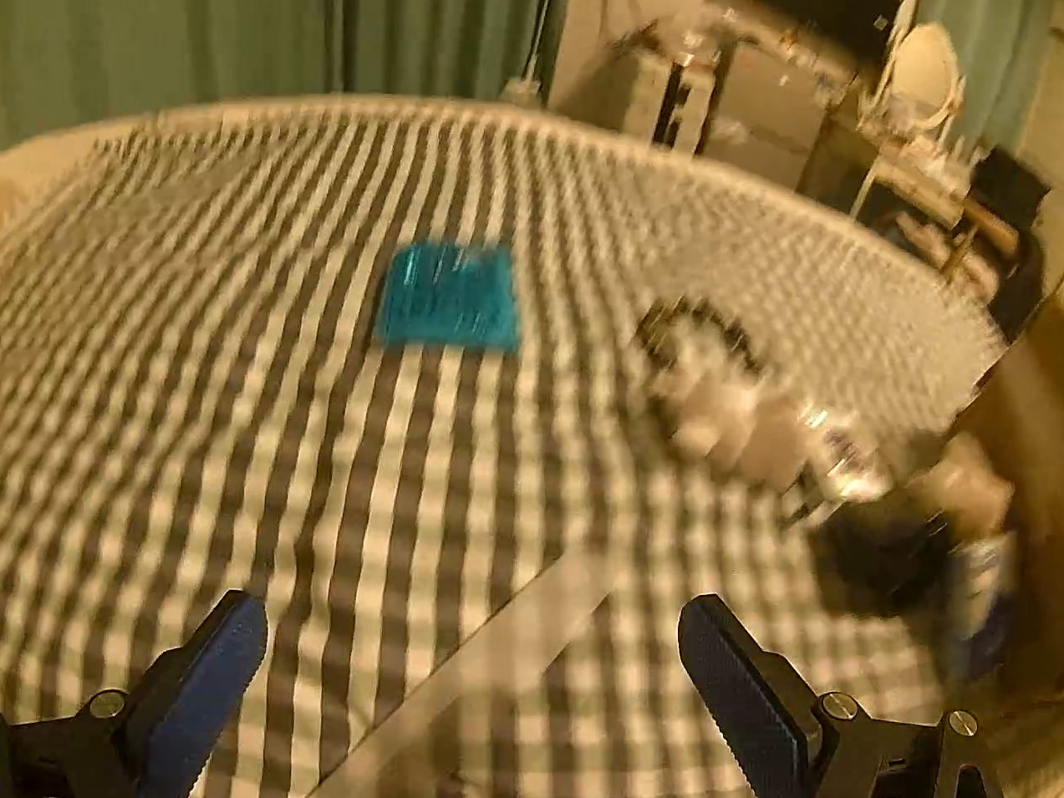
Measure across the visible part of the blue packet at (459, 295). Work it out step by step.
Real size ~ 7.1 cm
Edges: (380, 292), (516, 298)
Size in the image = sqrt((516 - 380)**2 + (298 - 292)**2) = 136 px
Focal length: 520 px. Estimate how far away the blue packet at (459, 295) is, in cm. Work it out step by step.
Distance from the camera = focal length * real size / size in the image = 520 * 7.1 / 136 = 27.1 cm
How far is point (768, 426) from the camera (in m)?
0.197
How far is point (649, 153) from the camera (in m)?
0.436
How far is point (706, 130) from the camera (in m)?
1.323
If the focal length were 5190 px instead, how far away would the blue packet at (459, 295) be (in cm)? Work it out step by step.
Distance from the camera = focal length * real size / size in the image = 5190 * 7.1 / 136 = 270.9 cm
